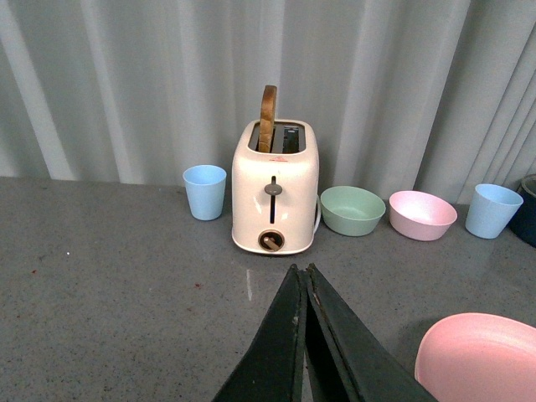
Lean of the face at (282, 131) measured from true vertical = 88 deg
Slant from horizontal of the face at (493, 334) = 50 deg
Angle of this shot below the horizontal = 30 deg
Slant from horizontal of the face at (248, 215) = 88 deg
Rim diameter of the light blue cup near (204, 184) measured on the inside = 7 cm
